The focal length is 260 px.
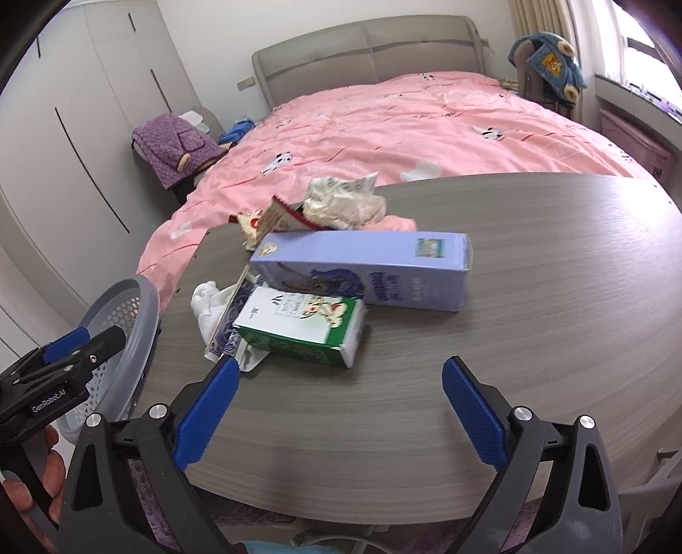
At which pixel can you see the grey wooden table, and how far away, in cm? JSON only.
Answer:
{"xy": [532, 340], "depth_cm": 13.2}

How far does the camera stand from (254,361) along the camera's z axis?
176 millimetres

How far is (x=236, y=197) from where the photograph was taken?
559 mm

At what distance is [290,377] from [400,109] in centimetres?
92.8

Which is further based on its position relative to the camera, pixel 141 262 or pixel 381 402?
pixel 141 262

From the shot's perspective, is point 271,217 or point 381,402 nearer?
point 381,402

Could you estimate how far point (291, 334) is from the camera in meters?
0.152

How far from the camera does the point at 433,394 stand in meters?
0.135

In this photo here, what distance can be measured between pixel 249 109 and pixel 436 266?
254.2cm

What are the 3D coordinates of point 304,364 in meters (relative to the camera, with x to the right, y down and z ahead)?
(-0.025, 0.053, 0.170)

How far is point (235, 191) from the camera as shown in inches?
23.20

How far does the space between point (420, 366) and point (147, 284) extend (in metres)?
0.315

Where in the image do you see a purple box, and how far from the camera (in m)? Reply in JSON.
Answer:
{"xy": [366, 268], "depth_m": 0.158}

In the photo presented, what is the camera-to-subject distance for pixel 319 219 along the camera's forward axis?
20.8 cm

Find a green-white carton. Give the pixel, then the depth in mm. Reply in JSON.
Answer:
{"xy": [298, 328], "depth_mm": 154}

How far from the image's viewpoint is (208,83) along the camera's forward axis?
1658mm

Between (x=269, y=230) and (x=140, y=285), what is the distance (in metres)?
0.210

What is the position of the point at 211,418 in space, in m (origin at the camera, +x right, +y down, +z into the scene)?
(-0.047, 0.048, 0.078)

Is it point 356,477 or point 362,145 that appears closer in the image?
point 356,477

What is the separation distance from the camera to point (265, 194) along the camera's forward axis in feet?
1.783
